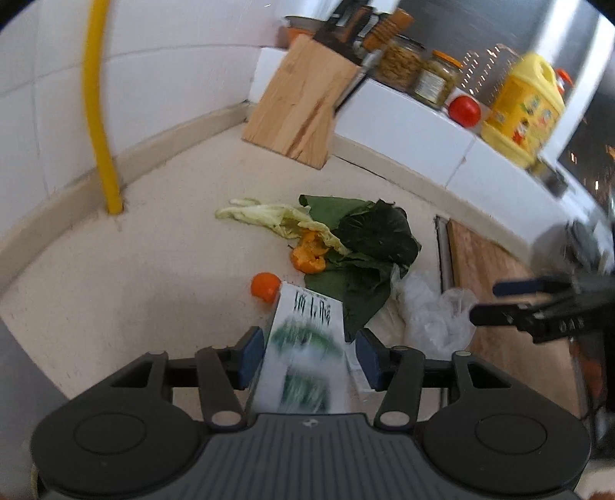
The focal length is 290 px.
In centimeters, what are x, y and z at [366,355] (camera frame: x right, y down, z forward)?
(2.5, 3.8, 12.1)

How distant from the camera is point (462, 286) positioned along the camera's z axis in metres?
0.34

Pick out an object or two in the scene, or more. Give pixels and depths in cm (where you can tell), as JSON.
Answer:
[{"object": "crumpled clear plastic bag", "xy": [434, 312]}, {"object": "yellow pipe", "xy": [98, 115], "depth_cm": 19.8}, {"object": "wooden knife block", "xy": [298, 103], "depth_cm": 40.3}, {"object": "tomato", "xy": [465, 110], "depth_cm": 42.4}, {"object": "green-and-white carton", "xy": [303, 353]}, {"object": "small orange cap", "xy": [265, 285], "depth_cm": 25.6}]

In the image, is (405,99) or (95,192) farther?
(405,99)

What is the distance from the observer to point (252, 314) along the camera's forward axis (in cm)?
25.0

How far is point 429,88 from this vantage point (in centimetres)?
42.9

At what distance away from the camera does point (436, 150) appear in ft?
1.57

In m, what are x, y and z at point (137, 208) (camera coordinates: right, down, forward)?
(-0.202, -0.070, 0.287)

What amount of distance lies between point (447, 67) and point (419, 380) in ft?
1.85

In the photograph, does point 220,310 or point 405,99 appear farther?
point 405,99

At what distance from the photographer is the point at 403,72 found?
16.64 inches

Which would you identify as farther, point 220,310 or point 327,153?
point 327,153

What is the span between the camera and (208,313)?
23.6 cm

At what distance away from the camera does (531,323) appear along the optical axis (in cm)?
15.5

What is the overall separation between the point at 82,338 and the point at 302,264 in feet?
0.73

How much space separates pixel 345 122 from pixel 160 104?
341mm

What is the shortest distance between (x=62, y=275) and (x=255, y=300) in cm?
19.9

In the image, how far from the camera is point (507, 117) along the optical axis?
378mm
